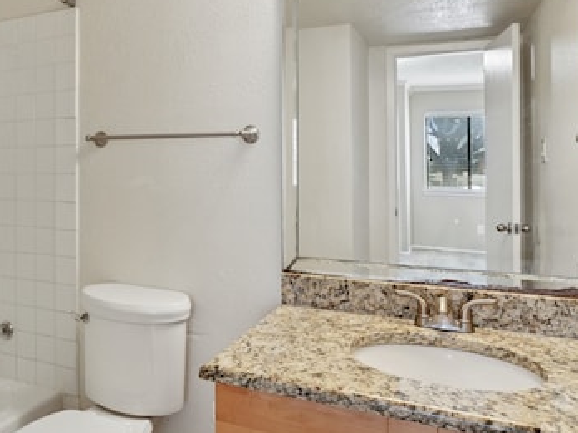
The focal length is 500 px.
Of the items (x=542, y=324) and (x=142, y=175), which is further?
(x=142, y=175)

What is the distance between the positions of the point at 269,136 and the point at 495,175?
687mm

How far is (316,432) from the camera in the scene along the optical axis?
1.08 metres

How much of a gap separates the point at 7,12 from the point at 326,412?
207 cm

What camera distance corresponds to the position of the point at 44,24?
191 cm

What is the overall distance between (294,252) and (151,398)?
0.70m

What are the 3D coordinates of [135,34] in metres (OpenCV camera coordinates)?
(-0.58, -0.69, 1.77)

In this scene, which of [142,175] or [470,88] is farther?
[142,175]

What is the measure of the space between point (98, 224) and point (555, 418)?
1549 mm

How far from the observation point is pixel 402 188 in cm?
165

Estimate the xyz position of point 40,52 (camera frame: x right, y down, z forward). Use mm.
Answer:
(-1049, -693, 1924)

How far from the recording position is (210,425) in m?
1.83

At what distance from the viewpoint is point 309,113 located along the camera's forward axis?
1663mm

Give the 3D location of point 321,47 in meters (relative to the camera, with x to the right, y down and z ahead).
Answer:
(0.10, -0.57, 1.65)

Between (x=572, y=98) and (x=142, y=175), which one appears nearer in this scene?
(x=572, y=98)

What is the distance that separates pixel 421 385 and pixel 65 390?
153 centimetres

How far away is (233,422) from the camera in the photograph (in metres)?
1.15

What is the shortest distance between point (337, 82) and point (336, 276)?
64cm

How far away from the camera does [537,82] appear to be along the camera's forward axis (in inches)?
58.3

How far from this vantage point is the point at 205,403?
1825 mm

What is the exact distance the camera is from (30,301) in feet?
6.68
